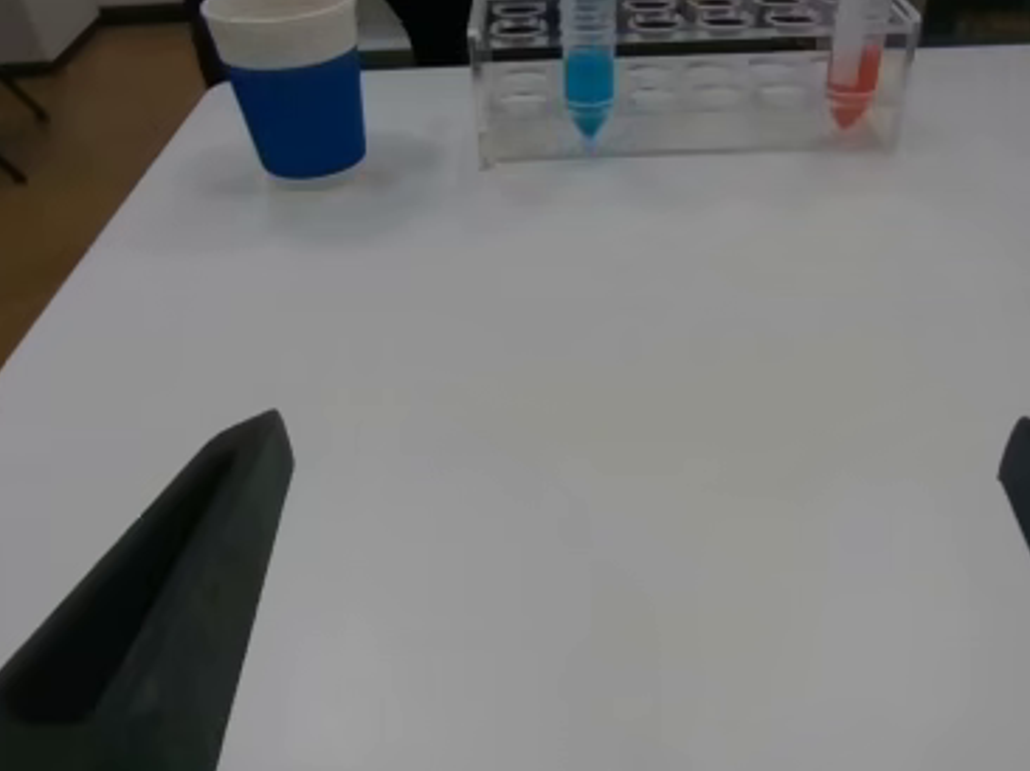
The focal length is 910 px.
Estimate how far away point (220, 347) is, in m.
0.388
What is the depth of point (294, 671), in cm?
26.4
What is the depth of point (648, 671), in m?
0.261
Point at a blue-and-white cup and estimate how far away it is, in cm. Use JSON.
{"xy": [305, 102], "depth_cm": 46.4}
